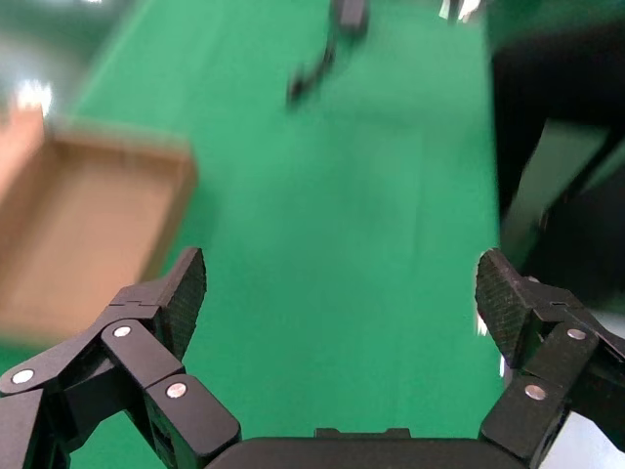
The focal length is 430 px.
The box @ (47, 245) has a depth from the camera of 18 in.
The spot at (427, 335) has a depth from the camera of 17 in.
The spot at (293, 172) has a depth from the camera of 21 in.
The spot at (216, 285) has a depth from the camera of 18 in.
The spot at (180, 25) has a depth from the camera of 26 in.
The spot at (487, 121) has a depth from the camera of 23 in.
